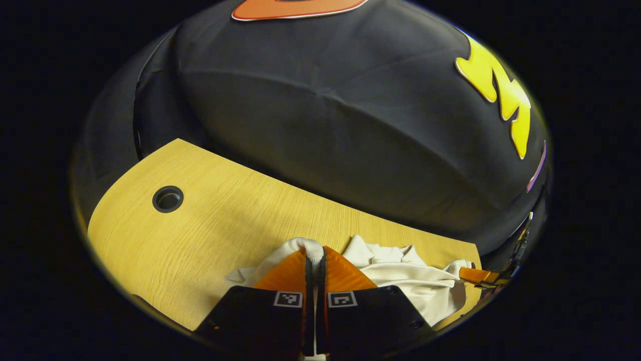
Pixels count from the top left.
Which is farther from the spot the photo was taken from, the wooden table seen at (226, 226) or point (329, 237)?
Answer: point (329, 237)
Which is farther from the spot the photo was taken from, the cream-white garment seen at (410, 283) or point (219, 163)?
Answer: point (219, 163)
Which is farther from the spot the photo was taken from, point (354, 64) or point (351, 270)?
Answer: point (354, 64)
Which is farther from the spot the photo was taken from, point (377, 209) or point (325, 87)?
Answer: point (377, 209)
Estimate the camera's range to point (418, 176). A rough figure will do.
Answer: 228 mm
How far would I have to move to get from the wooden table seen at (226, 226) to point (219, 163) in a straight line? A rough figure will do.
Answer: 161 mm
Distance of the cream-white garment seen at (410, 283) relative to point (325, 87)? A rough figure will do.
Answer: 366 mm
